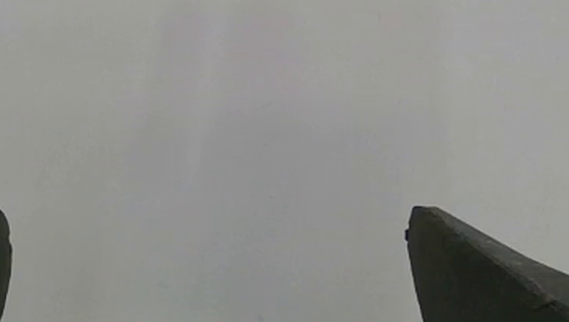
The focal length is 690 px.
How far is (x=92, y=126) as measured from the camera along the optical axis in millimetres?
358

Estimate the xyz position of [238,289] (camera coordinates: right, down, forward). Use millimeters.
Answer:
(-21, 57, 305)

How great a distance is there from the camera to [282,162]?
33.4cm

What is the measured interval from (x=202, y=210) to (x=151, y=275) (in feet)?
0.128

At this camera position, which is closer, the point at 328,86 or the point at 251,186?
the point at 251,186

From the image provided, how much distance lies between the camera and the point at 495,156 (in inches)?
12.69

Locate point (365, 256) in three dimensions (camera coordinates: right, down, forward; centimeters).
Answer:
(3.4, 4.2, 30.6)

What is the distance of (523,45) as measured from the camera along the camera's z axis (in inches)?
13.77

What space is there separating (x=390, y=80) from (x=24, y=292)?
0.207 m

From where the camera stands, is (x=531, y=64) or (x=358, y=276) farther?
(x=531, y=64)

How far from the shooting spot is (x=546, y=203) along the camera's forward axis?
1.011ft

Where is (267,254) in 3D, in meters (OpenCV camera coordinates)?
(-0.009, 0.042, 0.312)

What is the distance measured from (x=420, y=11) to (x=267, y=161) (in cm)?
11.7

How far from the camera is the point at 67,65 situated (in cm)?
38.1

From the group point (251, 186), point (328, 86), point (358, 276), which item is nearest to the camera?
point (358, 276)

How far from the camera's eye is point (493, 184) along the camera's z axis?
0.315 meters

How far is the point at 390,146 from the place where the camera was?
0.331 metres

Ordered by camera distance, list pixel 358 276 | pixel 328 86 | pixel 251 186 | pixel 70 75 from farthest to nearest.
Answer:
1. pixel 70 75
2. pixel 328 86
3. pixel 251 186
4. pixel 358 276

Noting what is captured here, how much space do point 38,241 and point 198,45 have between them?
136 mm

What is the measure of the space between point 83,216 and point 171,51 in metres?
0.106

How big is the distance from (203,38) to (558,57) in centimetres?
18.1

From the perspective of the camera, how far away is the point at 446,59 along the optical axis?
0.351 metres
